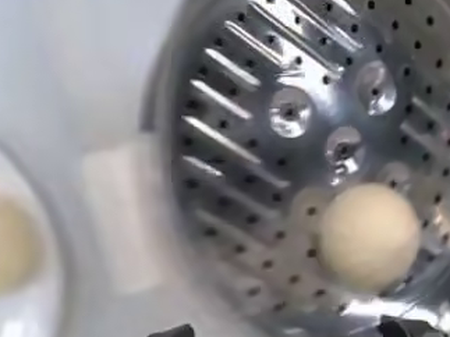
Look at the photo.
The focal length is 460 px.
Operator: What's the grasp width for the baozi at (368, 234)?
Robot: approx. 74 millimeters
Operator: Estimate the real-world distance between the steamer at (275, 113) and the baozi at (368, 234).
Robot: approx. 108 millimeters
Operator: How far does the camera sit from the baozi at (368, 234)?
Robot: approx. 318 millimeters
